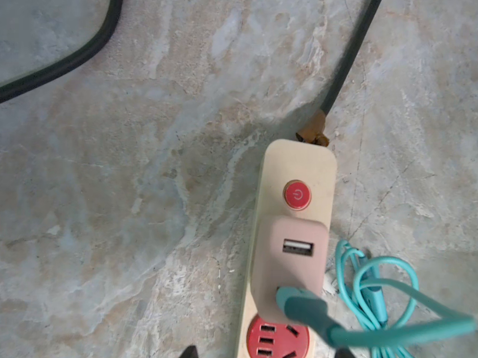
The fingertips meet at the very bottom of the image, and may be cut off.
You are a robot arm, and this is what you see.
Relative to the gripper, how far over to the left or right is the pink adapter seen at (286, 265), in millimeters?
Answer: 11 millimeters right
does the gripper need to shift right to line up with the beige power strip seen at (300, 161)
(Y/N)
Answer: Y
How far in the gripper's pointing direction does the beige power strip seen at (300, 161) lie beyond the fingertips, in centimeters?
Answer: 8.5 centimeters
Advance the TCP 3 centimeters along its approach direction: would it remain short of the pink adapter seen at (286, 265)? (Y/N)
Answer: Y
